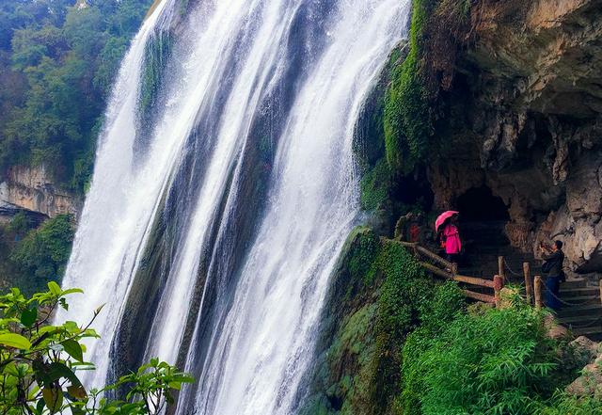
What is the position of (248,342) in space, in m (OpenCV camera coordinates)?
(-0.99, 2.56, 10.29)

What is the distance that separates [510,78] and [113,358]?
11095 mm

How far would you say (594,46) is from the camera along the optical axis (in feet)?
22.2

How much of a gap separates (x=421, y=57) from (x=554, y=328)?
5.46 m

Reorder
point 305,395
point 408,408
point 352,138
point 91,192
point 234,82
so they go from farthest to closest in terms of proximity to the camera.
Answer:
point 91,192
point 234,82
point 352,138
point 305,395
point 408,408

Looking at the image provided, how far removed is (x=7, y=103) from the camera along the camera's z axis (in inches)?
1218

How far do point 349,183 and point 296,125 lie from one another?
231 centimetres

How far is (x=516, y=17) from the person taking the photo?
25.1 feet

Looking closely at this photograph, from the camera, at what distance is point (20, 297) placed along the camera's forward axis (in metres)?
2.22

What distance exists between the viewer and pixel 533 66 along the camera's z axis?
7.97 meters

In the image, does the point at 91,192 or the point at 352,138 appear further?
the point at 91,192

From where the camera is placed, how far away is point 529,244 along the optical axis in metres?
11.2

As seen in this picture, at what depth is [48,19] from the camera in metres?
38.0

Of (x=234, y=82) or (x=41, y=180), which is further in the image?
(x=41, y=180)

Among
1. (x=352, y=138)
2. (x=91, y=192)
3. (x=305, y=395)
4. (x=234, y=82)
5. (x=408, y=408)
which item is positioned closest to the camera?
(x=408, y=408)

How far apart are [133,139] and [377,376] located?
59.6ft

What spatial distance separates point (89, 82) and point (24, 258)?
9743 mm

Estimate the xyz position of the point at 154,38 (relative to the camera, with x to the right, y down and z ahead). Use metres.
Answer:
(-6.31, -7.31, 23.31)

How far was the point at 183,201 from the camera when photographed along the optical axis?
573 inches

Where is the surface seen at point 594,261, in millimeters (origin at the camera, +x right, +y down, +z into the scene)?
(4865, 887, 8938)

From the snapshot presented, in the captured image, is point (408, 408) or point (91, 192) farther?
point (91, 192)

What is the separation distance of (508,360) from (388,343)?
3356 millimetres

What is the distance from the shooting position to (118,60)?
28078 millimetres
